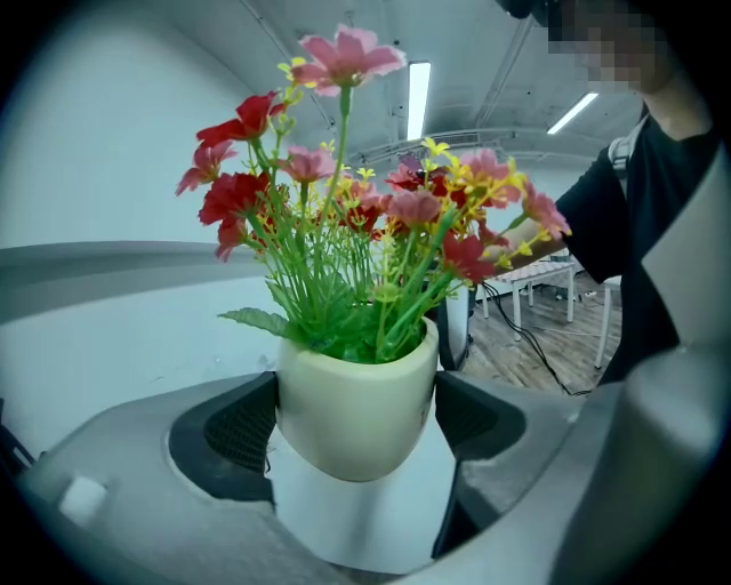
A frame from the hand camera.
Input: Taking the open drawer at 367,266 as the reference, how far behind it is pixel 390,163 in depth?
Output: can't see any open drawer
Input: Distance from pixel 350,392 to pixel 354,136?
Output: 3.28 meters
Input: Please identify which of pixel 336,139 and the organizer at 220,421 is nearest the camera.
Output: organizer not visible
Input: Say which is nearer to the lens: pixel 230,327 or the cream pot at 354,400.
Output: the cream pot at 354,400
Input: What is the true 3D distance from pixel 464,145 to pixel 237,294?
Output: 3.73 meters
